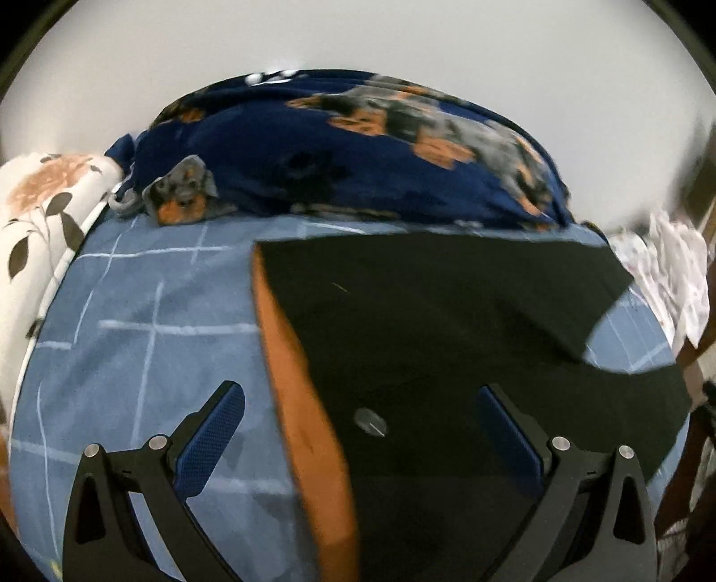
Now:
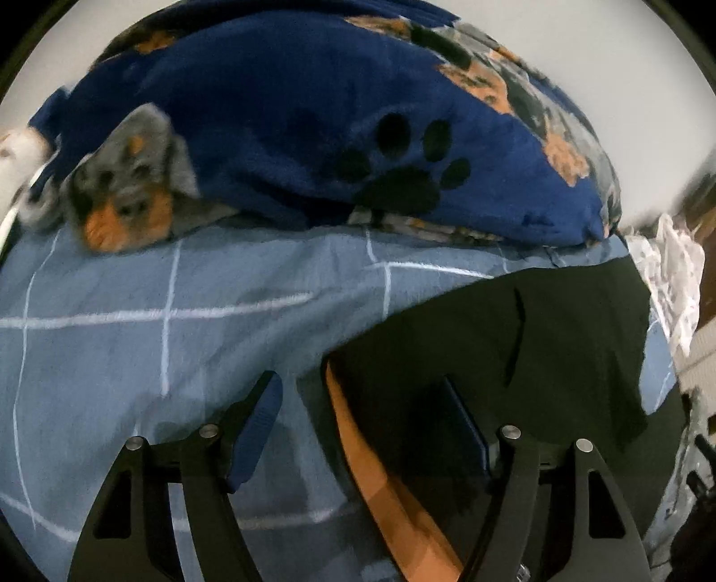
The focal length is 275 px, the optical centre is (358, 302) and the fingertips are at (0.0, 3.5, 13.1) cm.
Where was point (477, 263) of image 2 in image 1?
[369, 227]
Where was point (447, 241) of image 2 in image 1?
[356, 218]
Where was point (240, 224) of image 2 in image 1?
[239, 214]
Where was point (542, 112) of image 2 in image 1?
[419, 126]
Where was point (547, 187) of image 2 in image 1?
[420, 172]
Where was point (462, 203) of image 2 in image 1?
[352, 191]
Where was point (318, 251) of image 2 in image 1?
[272, 224]
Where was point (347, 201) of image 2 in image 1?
[285, 199]
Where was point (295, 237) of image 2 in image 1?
[264, 219]
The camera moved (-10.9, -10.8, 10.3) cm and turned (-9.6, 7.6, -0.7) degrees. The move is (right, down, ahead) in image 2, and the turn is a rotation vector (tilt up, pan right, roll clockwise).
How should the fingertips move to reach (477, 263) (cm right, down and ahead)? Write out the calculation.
Same point in image 1: (369, 227)
Lens distortion: small
Corrected for the turn = (369, 227) rotated by (9.6, -7.6, 0.7) degrees = (333, 174)
Shift in x = 333 - 477 = -144 px
Pixels from centre = 333 - 358 = -25 px
Depth = (focal length × move right - pixels from centre × move ahead) / shift = (275 × (-10.9) - (-25) × 10.3) / (-144) = (-2997.5 - (-257.5)) / (-144) = -2740 / (-144) = 19.0 cm
Right of the camera ≈ 8.8 cm
Down from the camera ≈ -2.9 cm
Offset = (right, down, depth) - fingertips = (8.8, -2.9, 19.0) - (0.0, 3.5, 13.1) = (8.8, -6.4, 5.9) cm
Is that point where the fingertips would close? no
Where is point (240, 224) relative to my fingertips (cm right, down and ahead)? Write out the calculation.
Same point in image 1: (239, 214)
Lens distortion: too large to triangulate
Depth by eye ≈ 15.1 cm
Right of the camera ≈ -7.2 cm
Down from the camera ≈ -4.8 cm
Offset = (right, down, depth) - fingertips = (-7.2, -4.8, 15.1) - (0.0, 3.5, 13.1) = (-7.2, -8.3, 2.0) cm
Is that point where the fingertips would close? no
